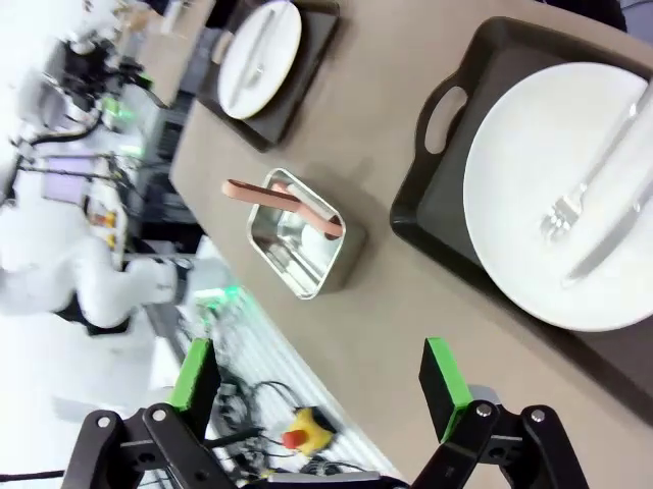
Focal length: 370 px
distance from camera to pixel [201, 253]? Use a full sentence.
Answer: Along the camera's viewing axis, pixel [201, 253] is 1.060m out.
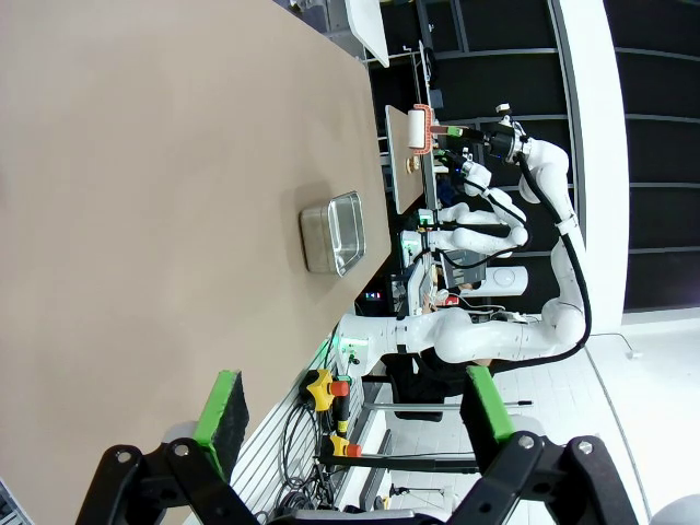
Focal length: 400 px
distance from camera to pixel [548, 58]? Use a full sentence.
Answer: Along the camera's viewing axis, pixel [548, 58] is 3.723m out.
